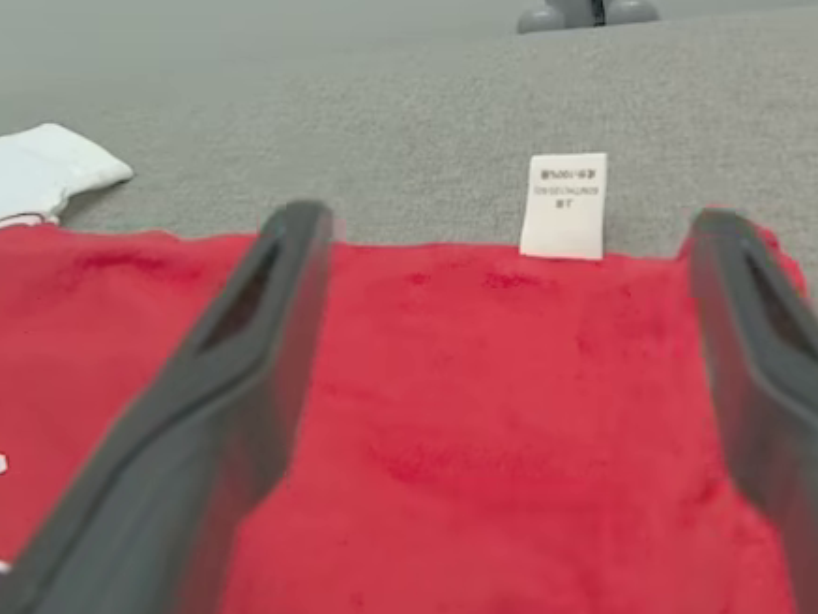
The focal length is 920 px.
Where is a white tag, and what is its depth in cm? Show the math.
Position in the image: (564, 176)
Endpoints: (560, 256), (566, 155)
Span in the image = sqrt((566 - 560)^2 + (256 - 155)^2) = 101 px
Real span: about 3.0 cm
Distance from the camera = focal length * real span / span in the image = 920 * 3.0 / 101 = 27.3 cm
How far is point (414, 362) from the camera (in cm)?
24.9
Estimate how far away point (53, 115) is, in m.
0.465
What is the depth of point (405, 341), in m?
0.255
